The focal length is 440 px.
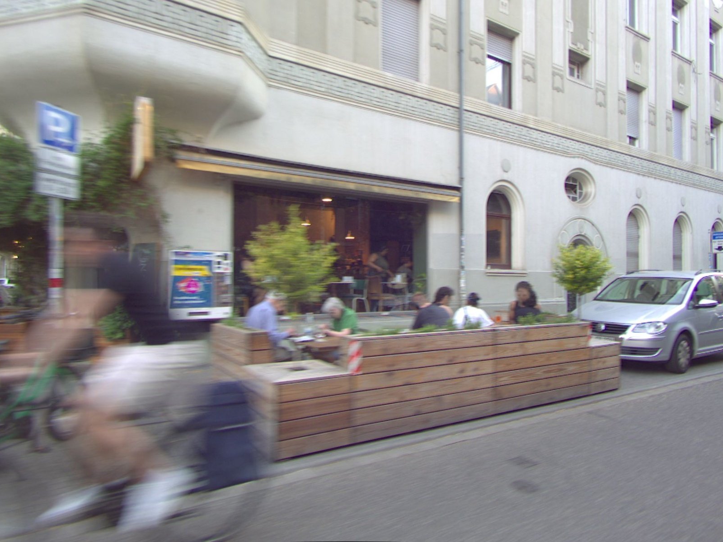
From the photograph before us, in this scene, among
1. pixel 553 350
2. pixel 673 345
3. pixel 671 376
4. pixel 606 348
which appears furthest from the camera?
pixel 673 345

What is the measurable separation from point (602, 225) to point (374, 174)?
324 inches

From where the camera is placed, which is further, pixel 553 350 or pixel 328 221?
pixel 328 221

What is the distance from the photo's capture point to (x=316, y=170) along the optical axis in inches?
312

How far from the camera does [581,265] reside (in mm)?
6067

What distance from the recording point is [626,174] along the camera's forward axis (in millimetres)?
14125

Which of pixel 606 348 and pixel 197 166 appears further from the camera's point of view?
pixel 197 166

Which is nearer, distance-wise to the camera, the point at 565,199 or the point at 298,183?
the point at 298,183

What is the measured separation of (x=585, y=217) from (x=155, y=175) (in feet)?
37.5

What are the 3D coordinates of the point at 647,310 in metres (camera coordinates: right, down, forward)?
(4.55, 0.60, 7.22)

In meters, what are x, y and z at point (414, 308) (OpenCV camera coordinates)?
(0.61, 0.42, 5.21)

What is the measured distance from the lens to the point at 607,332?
7.38 metres

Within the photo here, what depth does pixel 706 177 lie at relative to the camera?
17.2m

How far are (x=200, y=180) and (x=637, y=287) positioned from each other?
8579mm

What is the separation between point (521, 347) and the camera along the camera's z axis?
16.7 feet

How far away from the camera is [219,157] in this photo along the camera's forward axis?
7.02 meters

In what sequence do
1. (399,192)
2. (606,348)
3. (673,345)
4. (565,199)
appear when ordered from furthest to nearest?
1. (565,199)
2. (399,192)
3. (673,345)
4. (606,348)

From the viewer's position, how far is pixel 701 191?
1700cm

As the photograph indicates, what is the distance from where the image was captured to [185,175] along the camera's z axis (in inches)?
275

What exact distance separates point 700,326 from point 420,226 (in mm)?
5301

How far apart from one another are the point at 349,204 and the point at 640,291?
27.3ft

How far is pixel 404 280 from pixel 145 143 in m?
6.34

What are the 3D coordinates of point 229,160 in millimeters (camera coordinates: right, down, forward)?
(-2129, -1705, 7104)
